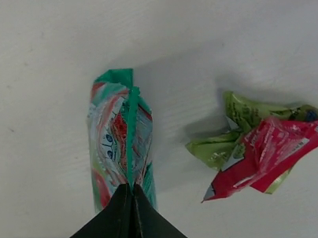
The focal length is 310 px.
Depth of point <171, 131> minus depth of the small pink-red packet near <273, 147> in centimeters?
7
How much distance lies between point <229, 226> and the small pink-red packet near <273, 147>, point to point in centimeters?
13
Point <298, 24> and point <304, 229>: distance in centimeters?
19
Please verify whether the lens is less than 54 cm from point <294, 216>. Answer yes or no.
yes
Does point <298, 24> sit beyond the 11 cm mark from the camera? Answer yes or no.
yes
the camera and point <191, 227> less than 70 cm apart? Answer yes or no.
yes
What's the depth to point <210, 12> in centimeters?
24
What's the depth to point <304, 229> in centimeters?
31
